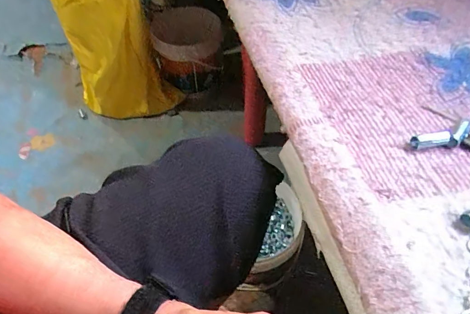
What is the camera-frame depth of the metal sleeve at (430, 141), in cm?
33.6
